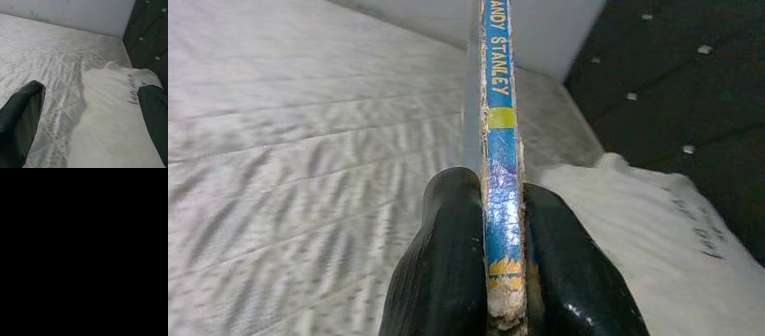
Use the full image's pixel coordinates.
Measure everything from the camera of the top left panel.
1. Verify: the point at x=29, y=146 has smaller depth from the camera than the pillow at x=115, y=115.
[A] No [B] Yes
B
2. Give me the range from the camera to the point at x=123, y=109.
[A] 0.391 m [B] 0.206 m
A
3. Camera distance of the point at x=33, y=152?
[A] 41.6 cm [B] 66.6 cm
A
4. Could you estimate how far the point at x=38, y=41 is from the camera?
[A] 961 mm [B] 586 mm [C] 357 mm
A
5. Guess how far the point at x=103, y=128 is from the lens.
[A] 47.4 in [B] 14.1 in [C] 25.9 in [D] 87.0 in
B
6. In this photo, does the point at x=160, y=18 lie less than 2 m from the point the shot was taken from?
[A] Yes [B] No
A
